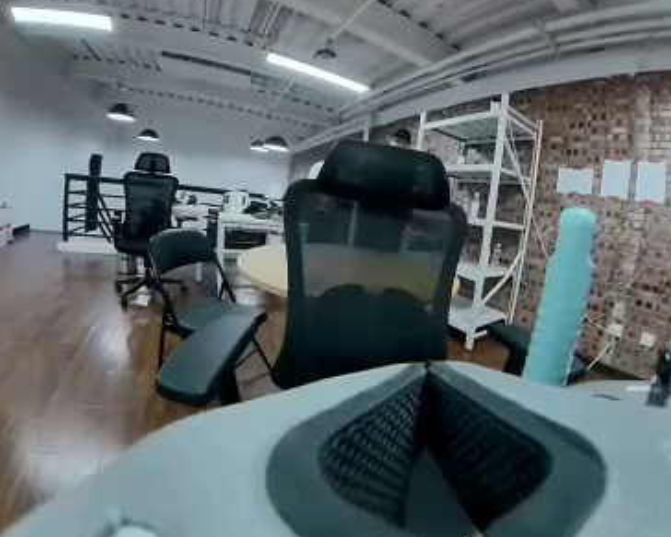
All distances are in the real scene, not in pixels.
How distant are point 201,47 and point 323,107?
2461mm

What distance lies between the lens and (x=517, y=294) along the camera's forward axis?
2058mm

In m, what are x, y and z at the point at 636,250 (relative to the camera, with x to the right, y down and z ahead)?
(1.978, -0.062, 1.150)

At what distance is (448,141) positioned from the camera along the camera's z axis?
110.08 inches

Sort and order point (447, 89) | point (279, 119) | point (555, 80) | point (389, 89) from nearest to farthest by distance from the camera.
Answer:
1. point (555, 80)
2. point (447, 89)
3. point (389, 89)
4. point (279, 119)

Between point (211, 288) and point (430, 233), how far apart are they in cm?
261.9

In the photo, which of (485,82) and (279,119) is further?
(279,119)

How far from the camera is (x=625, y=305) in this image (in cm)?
124.3

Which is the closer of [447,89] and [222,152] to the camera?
[447,89]

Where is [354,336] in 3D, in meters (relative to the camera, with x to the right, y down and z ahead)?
(0.045, 0.173, 0.711)

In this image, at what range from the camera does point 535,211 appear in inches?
73.81

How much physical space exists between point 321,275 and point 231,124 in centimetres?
561.9

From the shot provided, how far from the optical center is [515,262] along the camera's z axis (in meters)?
1.94

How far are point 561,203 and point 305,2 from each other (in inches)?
106.39

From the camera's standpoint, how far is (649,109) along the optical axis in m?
0.90

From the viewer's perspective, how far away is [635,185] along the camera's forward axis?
111.0 centimetres

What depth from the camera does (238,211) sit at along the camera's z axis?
9.733 feet
